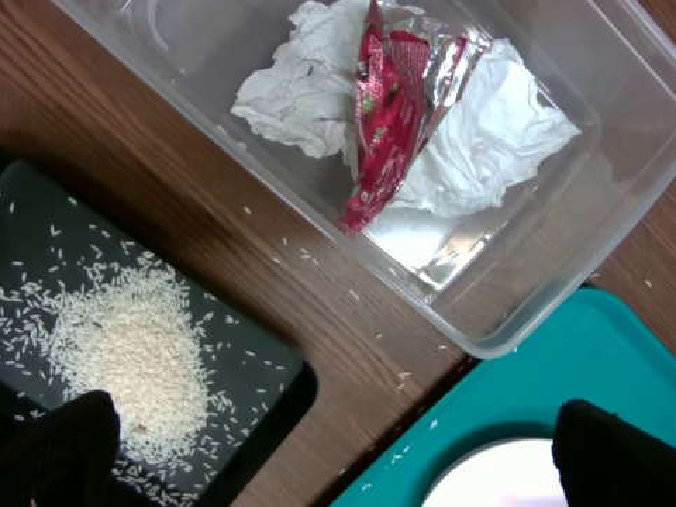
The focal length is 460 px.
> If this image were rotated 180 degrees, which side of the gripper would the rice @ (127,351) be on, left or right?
right
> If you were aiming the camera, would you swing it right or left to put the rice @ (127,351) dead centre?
left
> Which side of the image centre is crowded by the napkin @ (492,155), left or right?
right
